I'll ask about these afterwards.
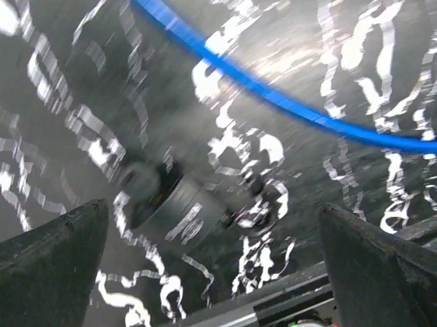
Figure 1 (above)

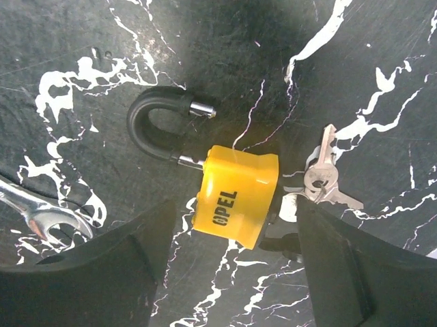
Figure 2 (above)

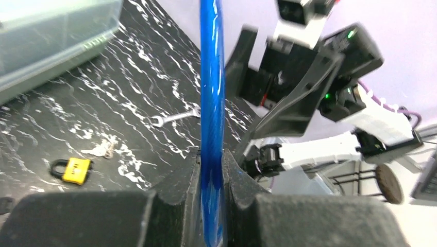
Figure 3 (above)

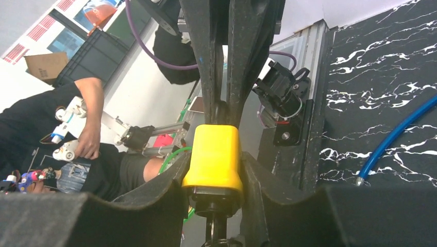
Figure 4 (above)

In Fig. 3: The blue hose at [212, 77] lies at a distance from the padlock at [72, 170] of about 17 inches.
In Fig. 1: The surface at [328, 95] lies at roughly 10 inches from the camera.
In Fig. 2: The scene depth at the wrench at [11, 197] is 7 inches.
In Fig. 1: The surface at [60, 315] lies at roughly 4 inches from the camera.
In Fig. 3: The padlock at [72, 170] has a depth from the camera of 17 inches.
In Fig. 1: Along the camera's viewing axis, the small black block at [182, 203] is 10 inches out.
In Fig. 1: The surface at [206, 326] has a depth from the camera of 13 inches.
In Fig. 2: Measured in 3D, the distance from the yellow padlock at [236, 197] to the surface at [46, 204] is 5 inches.
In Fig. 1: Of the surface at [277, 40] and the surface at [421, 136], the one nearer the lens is the surface at [277, 40].
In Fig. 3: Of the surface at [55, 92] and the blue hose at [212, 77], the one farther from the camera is the surface at [55, 92].
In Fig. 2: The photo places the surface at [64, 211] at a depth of 7 inches.
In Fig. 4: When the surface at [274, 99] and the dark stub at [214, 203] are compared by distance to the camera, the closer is the dark stub at [214, 203].
